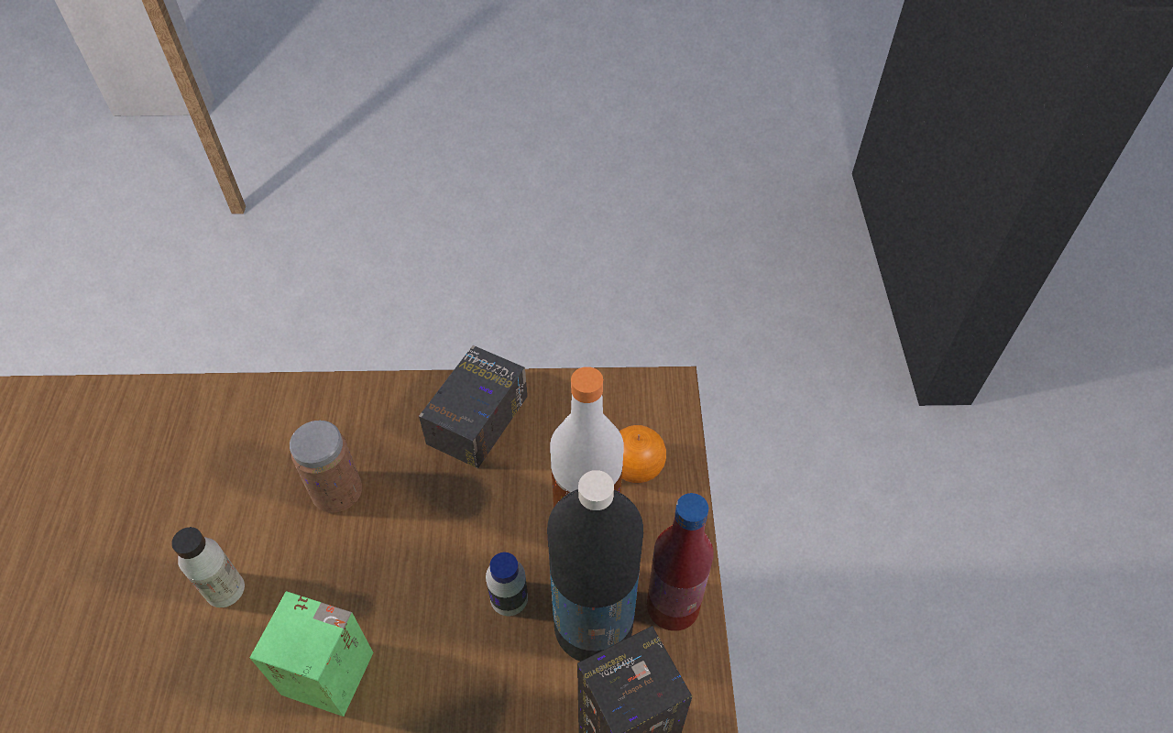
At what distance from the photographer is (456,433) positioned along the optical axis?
1.089 meters

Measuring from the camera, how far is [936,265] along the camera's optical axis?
6.722 ft

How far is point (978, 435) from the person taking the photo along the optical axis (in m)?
2.116

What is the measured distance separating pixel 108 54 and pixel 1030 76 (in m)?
2.442

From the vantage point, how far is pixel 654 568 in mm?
928

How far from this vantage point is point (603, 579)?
0.813 m

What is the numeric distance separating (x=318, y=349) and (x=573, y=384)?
1572mm

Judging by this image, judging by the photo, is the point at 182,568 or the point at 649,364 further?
the point at 649,364

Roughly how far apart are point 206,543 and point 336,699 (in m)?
0.213

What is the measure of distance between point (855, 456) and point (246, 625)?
1462 mm

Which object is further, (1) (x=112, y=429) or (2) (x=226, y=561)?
(1) (x=112, y=429)

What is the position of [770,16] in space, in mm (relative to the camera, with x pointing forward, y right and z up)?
(3157, 638, 1218)

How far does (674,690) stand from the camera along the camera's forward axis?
0.760 metres

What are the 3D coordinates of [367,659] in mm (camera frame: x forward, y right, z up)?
(979, -236, -315)

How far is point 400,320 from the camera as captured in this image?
7.630ft

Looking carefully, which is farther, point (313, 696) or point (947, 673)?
point (947, 673)

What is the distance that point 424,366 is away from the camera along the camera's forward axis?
7.335ft

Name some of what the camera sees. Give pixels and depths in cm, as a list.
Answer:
- bottle (207,567): 95.7 cm
